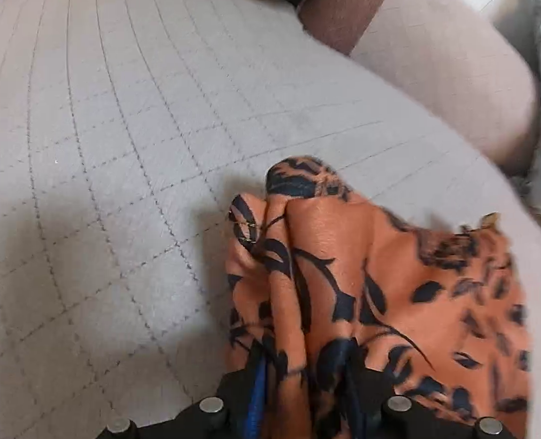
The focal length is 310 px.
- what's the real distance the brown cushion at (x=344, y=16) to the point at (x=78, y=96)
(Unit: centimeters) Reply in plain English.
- That's roughly 36.8 centimetres.
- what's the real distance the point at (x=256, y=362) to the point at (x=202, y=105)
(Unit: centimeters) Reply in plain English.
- That's roughly 19.0 centimetres.
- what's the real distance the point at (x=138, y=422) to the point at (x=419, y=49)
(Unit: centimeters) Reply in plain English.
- That's roughly 54.1 centimetres.
